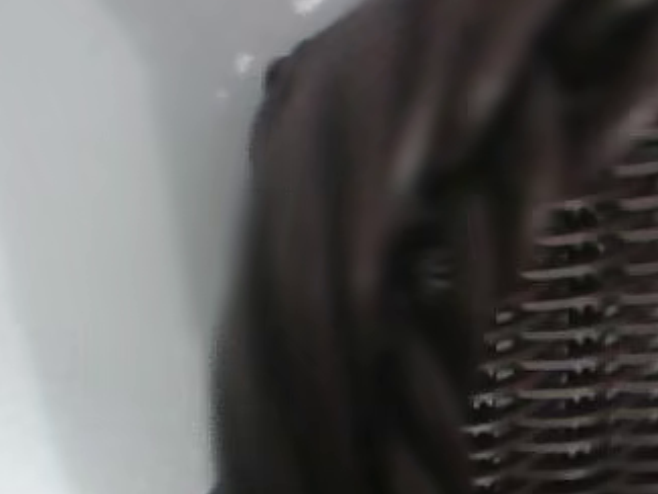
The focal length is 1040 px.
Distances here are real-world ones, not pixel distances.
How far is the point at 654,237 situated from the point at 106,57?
0.11 meters

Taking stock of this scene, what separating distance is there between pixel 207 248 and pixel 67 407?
37 millimetres

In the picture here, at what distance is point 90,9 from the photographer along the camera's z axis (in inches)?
6.49

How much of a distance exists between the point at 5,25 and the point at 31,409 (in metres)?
0.07

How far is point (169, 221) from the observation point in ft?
0.59

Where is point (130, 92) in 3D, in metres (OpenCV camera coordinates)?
(-0.032, -0.025, 0.171)

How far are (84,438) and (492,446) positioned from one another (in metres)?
0.08

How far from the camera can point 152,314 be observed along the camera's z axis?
0.18 meters

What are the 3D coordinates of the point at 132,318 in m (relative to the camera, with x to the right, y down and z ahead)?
(-0.034, 0.013, 0.183)

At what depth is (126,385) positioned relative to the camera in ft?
0.61

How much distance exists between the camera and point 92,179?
17.3 centimetres

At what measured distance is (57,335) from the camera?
180 mm

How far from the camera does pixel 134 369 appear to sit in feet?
0.61

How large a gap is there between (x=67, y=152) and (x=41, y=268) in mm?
20

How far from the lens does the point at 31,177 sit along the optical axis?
170 mm

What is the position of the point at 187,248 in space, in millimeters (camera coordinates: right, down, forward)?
(-25, 0, 182)

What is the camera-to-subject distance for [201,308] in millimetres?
187
